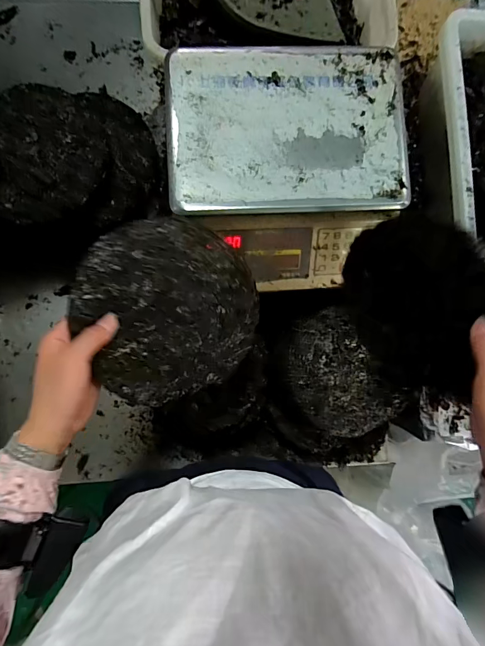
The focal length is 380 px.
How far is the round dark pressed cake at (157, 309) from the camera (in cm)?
41.8
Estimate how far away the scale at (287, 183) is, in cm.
55.3
